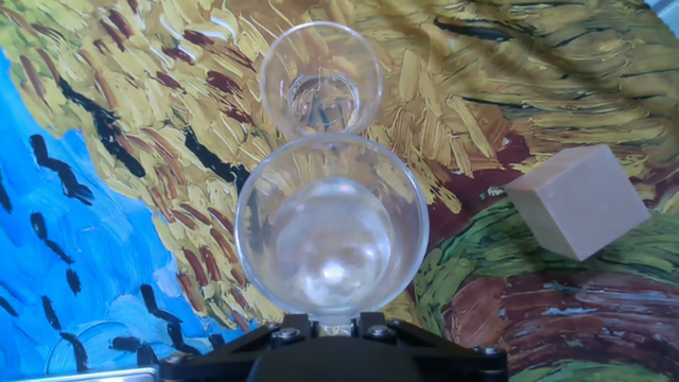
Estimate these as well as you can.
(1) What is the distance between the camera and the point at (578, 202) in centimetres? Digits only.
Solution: 32.7
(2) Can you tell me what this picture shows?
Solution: It shows a black gripper by two clear cups, with a pale block off to the right, all on a surface printed like a thickly brushed painting.
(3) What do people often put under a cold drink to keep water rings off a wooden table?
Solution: A coaster
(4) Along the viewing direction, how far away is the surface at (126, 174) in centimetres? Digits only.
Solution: 37.7
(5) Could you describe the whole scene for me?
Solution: Two transparent cups sit near the middle of a surface covered with a painting-style print in yellow, blue, green and dark red. A pale pinkish-tan block rests on the right side. The dark gripper reaches in from the bottom edge, close to the nearer cup.
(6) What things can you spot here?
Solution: Two clear cups, a plain pale block, a colorful painted-looking cloth and part of a black gripper.
